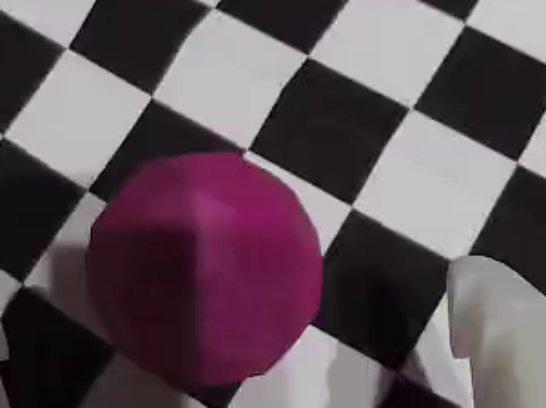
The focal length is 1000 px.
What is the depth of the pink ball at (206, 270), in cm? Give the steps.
Actual size ≈ 3.1 cm
Edge pixels: (116, 198), (295, 340)
Apparent size = sqrt((295 - 116)^2 + (340 - 198)^2) = 228 px
Distance from the camera = focal length * actual size / apparent size = 1000 * 3.1 / 228 = 13.6 cm
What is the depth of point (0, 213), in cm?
16.2
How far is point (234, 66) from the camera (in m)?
0.173
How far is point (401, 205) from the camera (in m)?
0.162
